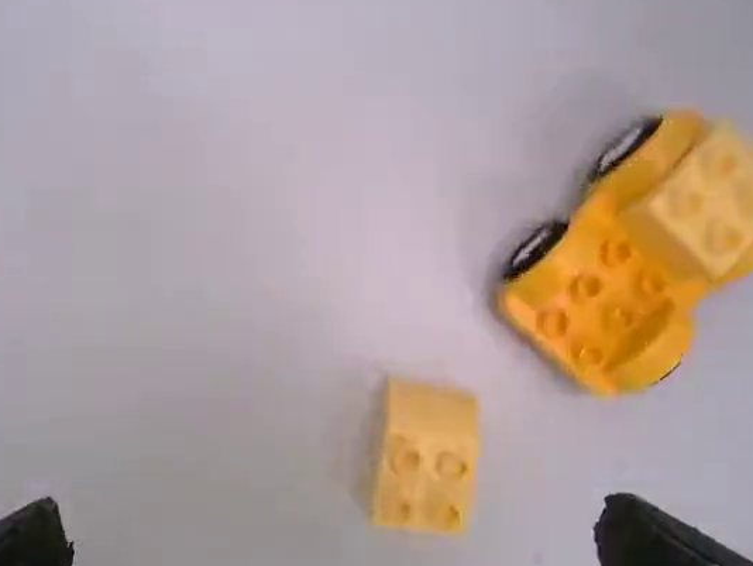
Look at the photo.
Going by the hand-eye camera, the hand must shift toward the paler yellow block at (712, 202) up.
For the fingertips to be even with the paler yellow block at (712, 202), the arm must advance 0.096 metres.
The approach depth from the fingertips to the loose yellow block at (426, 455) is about 0.073 metres.
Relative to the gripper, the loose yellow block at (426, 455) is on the right.
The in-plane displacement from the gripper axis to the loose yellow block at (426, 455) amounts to 0.030 metres right and 0.044 metres down.
